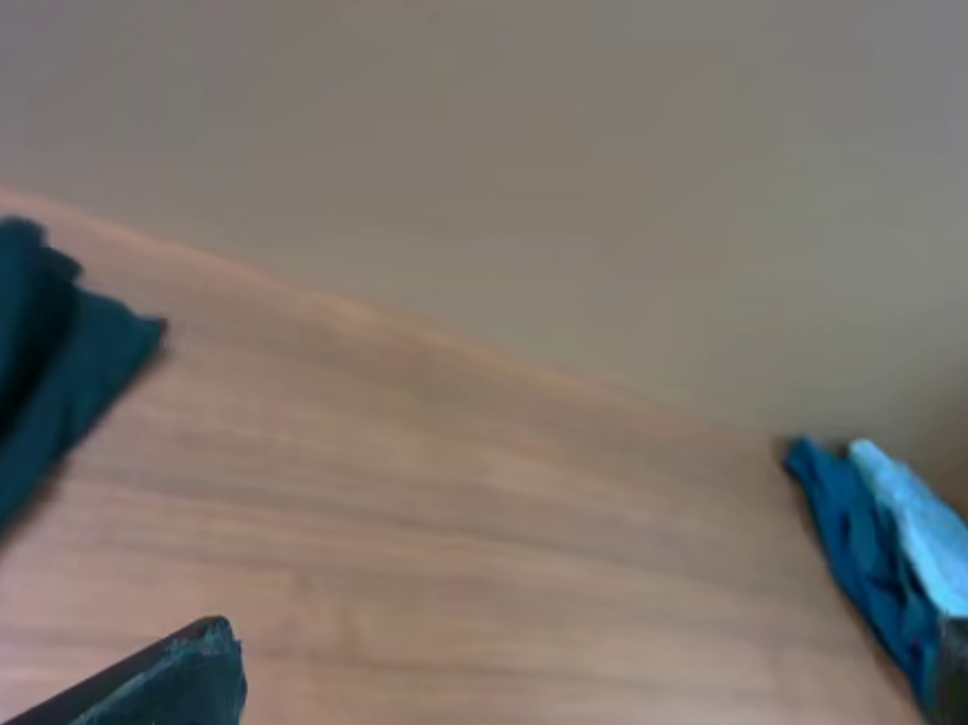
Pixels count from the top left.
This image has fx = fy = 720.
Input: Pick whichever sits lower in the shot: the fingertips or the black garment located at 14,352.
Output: the fingertips
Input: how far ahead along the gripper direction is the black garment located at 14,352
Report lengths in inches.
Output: around 10.1 in
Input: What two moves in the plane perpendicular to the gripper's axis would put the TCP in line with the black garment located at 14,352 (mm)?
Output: left 290 mm / down 62 mm
